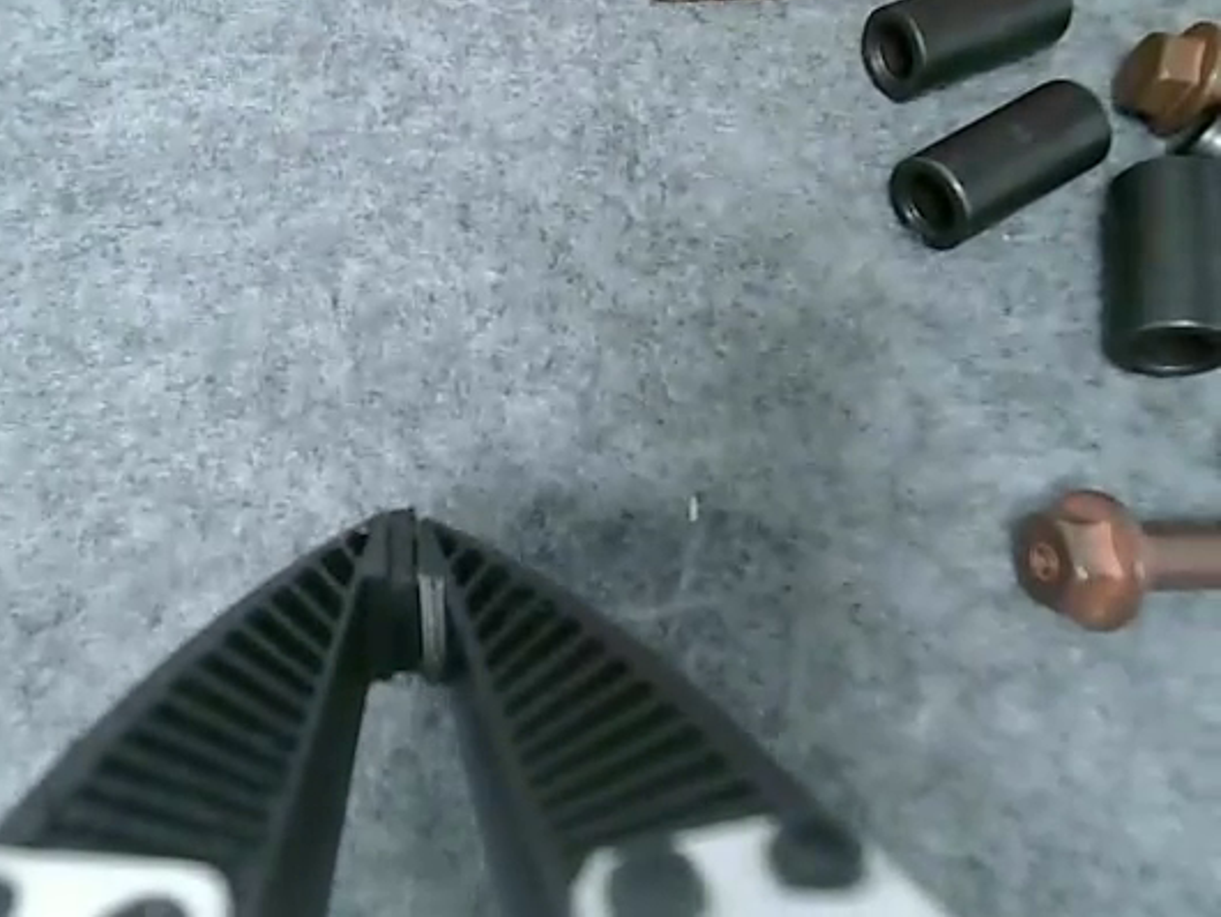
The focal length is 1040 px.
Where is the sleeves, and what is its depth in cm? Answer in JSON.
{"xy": [1003, 162], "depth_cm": 17.9}
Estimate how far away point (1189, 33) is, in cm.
18.9
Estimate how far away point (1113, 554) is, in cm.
14.8
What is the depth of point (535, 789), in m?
0.086
